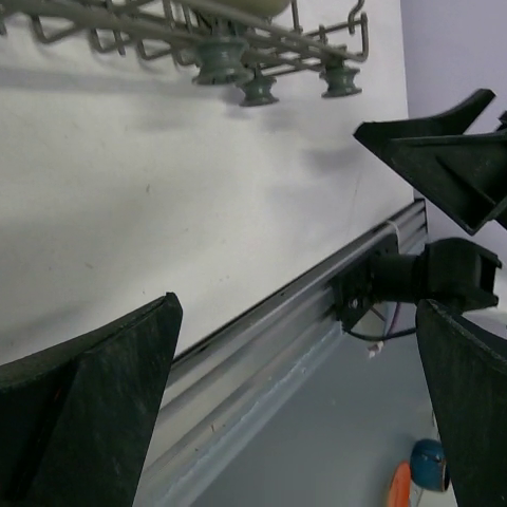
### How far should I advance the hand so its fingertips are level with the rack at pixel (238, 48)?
About 11.5 cm.

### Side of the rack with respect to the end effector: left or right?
Left.

